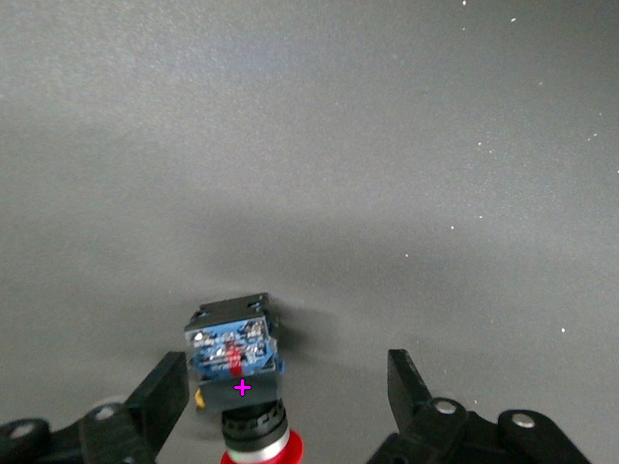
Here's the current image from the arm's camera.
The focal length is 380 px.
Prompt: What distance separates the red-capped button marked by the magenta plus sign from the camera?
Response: Roughly 14.8 cm

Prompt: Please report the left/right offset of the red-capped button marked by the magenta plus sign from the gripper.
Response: 1.8 cm left

